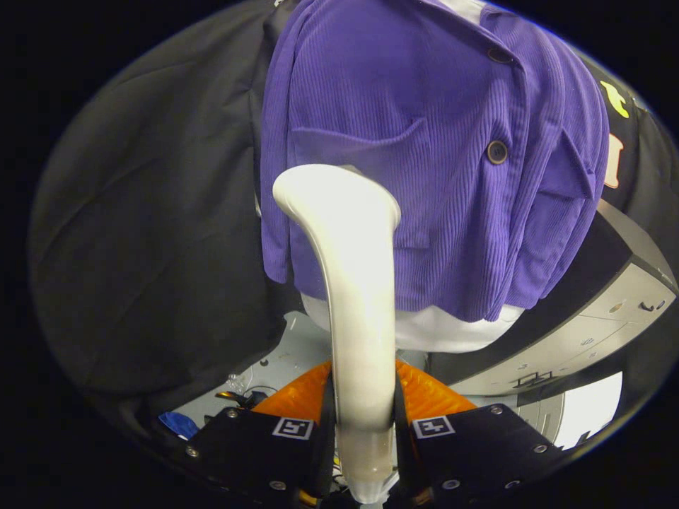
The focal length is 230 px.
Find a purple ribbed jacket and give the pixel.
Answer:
(426, 127)

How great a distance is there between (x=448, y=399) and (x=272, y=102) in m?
0.273

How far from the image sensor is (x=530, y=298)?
0.210m

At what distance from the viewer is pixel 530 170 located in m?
0.123

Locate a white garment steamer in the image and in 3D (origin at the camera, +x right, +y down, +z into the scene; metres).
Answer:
(355, 283), at (0.007, 0.015, 0.107)

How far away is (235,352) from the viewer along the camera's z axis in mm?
889

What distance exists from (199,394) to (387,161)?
1.244 meters

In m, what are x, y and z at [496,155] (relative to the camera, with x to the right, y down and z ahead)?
(0.112, -0.087, 0.128)

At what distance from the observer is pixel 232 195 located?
0.673m

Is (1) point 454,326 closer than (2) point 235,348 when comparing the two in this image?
Yes

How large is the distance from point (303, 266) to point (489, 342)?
29.0cm

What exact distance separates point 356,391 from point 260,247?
0.826 metres

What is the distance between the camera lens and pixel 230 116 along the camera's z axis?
0.524 meters

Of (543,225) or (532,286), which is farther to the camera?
(532,286)

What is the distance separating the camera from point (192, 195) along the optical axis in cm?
56.6

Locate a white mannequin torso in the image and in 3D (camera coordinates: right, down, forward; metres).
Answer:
(440, 332), at (0.128, 0.116, 0.263)

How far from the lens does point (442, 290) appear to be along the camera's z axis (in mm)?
207

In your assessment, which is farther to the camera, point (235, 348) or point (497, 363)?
point (235, 348)

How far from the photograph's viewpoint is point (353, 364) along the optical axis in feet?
0.313

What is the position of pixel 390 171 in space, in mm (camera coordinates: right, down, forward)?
(39, -77, 172)
